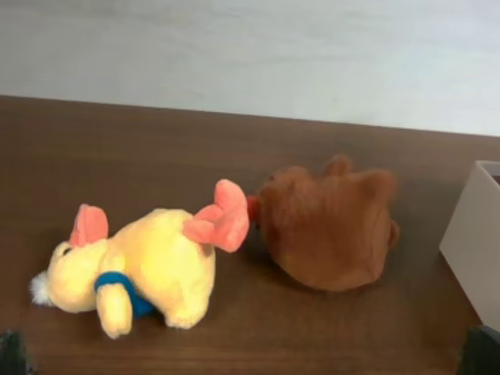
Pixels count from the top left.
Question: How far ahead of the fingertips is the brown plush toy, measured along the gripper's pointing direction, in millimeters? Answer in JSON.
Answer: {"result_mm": 217}

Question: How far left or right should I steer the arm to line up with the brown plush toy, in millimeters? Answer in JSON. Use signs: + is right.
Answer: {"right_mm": 51}

